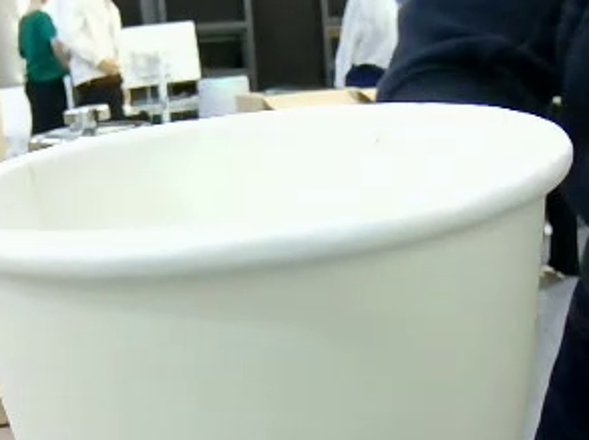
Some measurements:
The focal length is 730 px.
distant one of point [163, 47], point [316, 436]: point [163, 47]
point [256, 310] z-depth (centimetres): 6.5
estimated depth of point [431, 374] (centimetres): 7.3
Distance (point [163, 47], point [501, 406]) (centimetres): 546.7
